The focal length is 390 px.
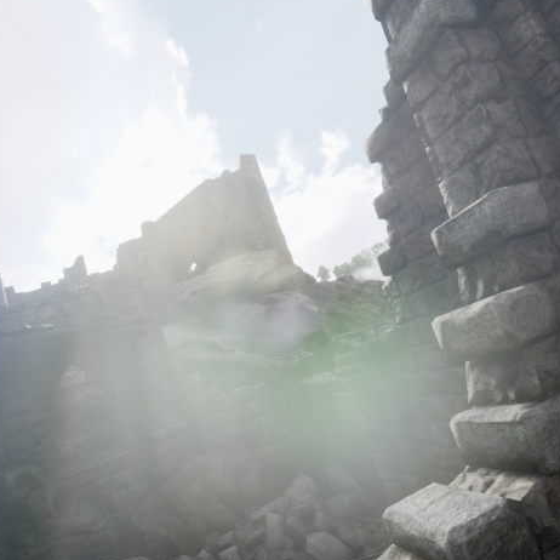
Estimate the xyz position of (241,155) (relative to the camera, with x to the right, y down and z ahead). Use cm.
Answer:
(-325, -1007, 3191)

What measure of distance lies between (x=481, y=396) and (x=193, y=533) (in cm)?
888

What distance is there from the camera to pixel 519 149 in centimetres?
423

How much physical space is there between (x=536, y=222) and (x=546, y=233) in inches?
8.0

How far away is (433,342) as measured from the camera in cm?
701

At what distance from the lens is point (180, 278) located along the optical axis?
26457 mm

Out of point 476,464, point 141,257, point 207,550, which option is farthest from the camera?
point 141,257

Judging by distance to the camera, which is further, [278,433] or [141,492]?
[278,433]

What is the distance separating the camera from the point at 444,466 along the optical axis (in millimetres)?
7407

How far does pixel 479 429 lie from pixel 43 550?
1090cm

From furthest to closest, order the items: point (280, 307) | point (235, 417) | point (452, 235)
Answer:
point (280, 307) → point (235, 417) → point (452, 235)

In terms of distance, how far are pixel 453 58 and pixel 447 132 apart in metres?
0.74

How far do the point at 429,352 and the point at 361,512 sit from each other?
4.97m

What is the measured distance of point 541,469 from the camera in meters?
3.12

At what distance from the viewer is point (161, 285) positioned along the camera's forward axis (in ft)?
83.2

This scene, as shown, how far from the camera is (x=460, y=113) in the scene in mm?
4437

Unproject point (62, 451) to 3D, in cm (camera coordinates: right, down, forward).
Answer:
(-655, 516, 1102)

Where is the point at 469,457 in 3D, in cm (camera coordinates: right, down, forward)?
(176, 168, 371)

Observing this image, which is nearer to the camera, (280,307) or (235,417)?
(235,417)

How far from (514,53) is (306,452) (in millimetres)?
11393

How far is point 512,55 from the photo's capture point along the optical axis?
4.68 meters

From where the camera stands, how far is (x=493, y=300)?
3452 millimetres

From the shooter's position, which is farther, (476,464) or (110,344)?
(110,344)
